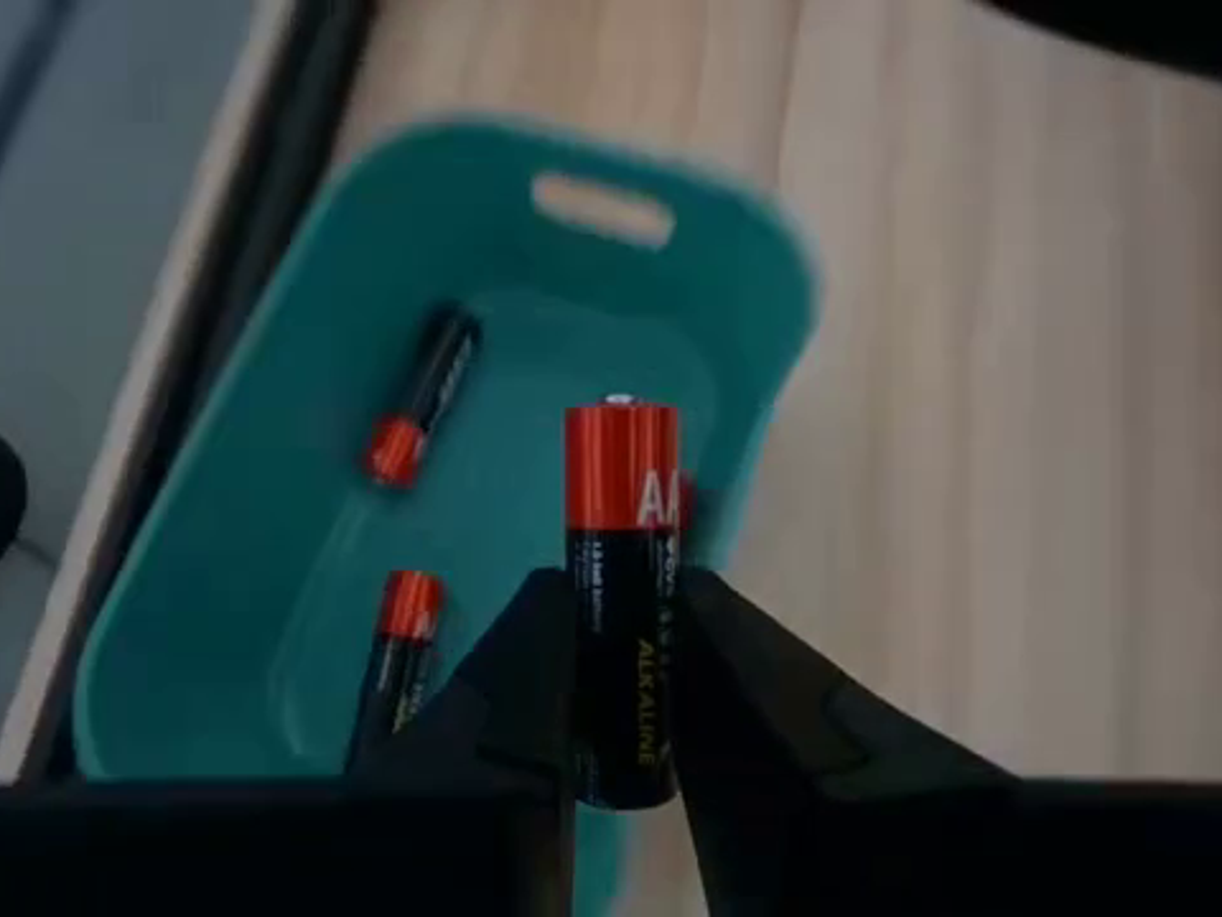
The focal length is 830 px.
In this shot, the vertical image direction of the battery at (622, 475) with respect to the teal plastic bin at (627, 304) is down.
Relative to the teal plastic bin at (627, 304), the battery at (622, 475) in camera depth is closer.
